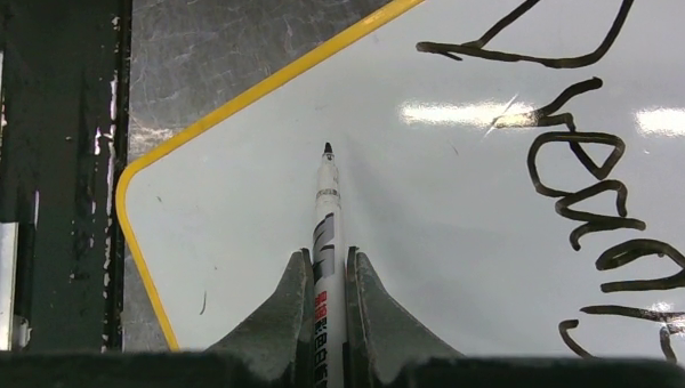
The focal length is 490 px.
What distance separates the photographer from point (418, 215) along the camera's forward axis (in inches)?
7.69

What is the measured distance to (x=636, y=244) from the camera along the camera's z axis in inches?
6.54

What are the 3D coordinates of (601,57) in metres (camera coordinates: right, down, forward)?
(0.085, -0.045, 0.162)

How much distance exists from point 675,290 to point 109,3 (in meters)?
0.32

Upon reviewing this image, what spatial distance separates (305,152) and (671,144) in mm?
132

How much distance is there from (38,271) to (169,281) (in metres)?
0.08

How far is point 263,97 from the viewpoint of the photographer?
8.42 inches

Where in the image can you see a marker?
(324, 188)

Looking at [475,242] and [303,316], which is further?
[475,242]

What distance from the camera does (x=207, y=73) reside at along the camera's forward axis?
0.30 meters

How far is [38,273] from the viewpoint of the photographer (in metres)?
0.27

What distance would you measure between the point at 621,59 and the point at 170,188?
19.8cm

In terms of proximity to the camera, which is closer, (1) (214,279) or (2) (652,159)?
(2) (652,159)

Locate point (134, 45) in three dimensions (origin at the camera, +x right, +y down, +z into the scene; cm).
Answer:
(-12.6, -9.0, 29.9)

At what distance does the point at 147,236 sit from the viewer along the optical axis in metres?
0.25

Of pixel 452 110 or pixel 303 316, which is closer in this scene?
pixel 303 316

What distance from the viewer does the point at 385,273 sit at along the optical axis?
8.05 inches

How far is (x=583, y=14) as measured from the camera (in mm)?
162
